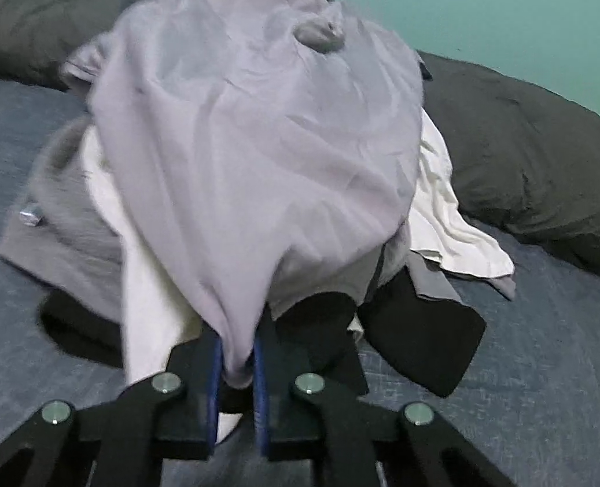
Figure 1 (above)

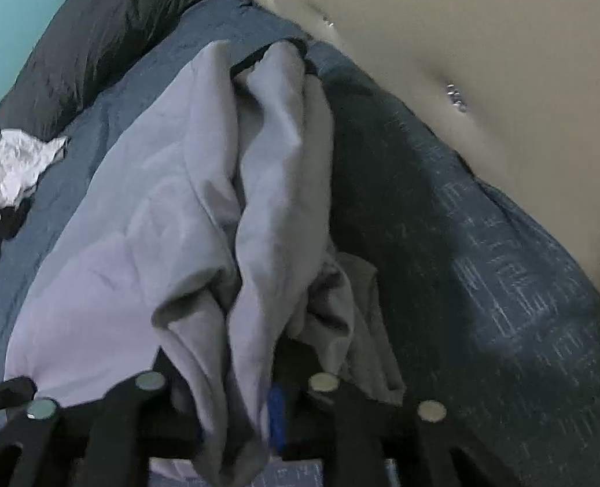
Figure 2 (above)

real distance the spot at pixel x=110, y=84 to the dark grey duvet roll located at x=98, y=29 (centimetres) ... 15.5
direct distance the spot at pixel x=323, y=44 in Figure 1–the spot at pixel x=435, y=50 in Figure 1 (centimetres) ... 53.1
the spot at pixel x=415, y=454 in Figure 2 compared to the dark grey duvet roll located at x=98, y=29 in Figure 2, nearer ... spot at pixel x=415, y=454 in Figure 2
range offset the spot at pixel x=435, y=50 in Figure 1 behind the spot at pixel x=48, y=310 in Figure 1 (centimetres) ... 48.1
